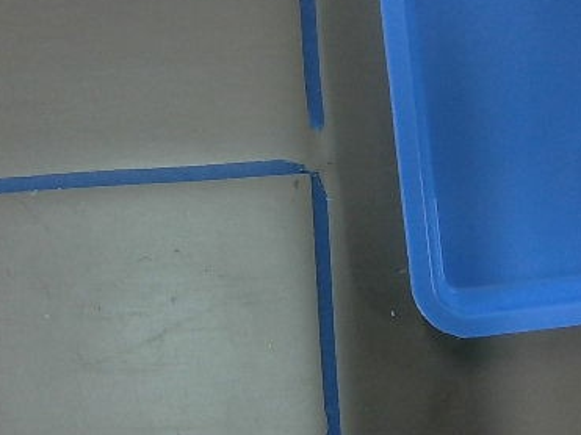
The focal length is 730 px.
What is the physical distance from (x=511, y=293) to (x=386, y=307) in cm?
8.3

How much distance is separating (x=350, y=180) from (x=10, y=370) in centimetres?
26.2

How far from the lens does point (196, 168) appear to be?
1.569 feet

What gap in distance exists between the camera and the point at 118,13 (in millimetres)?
468

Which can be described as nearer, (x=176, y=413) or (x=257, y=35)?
(x=257, y=35)

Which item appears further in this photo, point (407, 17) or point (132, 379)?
point (132, 379)

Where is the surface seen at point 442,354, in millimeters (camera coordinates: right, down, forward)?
(103, 93, 488)

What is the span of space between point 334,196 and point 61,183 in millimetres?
179

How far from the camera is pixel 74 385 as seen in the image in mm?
498

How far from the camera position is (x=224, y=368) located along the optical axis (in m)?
0.494

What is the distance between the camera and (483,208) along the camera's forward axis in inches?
18.66

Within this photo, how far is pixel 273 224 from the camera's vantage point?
1.579ft

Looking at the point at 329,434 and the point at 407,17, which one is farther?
the point at 329,434

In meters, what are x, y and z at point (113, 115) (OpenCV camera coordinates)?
(-0.115, -0.067, 0.476)

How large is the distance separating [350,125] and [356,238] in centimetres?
7.4

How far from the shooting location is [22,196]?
1.588 ft

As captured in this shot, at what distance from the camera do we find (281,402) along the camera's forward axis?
1.627 feet

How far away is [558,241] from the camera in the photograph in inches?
18.72

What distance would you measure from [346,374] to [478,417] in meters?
0.095

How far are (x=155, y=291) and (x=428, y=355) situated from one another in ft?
0.618

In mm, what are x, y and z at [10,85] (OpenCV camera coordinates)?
(-180, -85, 475)
